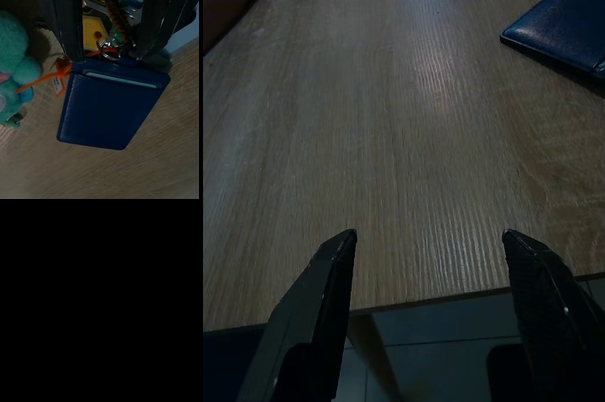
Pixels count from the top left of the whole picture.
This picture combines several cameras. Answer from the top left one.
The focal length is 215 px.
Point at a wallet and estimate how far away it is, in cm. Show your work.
Pixel: (108, 108)
Edges: (65, 97), (148, 114)
Size in pixels = sqrt((148 - 65)^2 + (114 - 97)^2) = 85 px
Actual size ≈ 6.8 cm
Distance from the camera = focal length * actual size / size in pixels = 215 * 6.8 / 85 = 17.2 cm
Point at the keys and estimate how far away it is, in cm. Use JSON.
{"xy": [105, 33], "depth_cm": 13.4}
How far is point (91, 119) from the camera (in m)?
0.177
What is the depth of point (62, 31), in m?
0.081
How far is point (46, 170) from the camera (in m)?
0.257
